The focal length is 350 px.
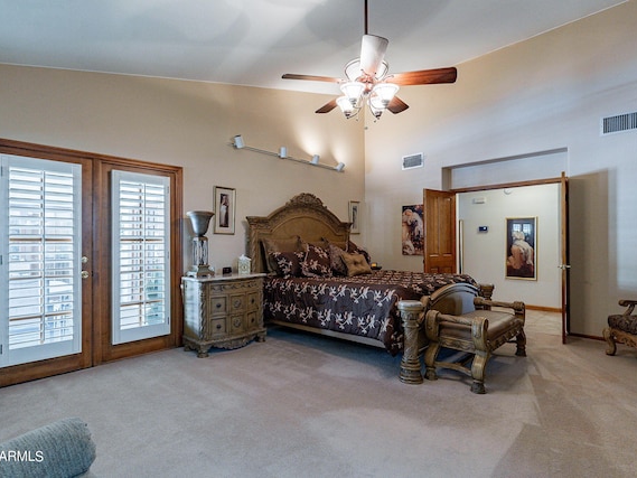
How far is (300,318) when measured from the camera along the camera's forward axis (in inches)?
171

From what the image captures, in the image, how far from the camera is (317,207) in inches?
240

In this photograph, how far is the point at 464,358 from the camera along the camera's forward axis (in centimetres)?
384

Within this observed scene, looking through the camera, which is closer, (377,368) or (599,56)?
(377,368)

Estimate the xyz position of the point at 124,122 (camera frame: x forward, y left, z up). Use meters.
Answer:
(3.96, 2.17, 1.30)

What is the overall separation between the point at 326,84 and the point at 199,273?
11.8ft

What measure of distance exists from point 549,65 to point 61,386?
704 centimetres

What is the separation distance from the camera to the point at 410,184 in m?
6.61

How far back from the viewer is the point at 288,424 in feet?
8.12

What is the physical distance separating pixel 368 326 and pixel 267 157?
3.16 m

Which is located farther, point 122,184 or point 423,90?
point 423,90

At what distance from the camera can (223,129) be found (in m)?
4.91

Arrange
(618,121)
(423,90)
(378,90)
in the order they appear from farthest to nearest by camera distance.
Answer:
(423,90), (618,121), (378,90)

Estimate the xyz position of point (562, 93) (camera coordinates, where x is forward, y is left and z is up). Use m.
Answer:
(4.93, -3.44, 2.05)

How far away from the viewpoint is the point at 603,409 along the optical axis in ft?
8.71

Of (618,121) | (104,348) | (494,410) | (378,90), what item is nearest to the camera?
(494,410)

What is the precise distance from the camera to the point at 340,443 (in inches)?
88.0

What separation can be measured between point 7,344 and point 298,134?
459cm

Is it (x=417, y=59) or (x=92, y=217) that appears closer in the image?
(x=92, y=217)

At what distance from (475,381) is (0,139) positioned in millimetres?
4674

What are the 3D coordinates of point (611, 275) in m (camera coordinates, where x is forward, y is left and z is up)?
(4.59, -3.86, -0.48)

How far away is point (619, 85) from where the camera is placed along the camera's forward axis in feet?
14.7

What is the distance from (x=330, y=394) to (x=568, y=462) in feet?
5.38
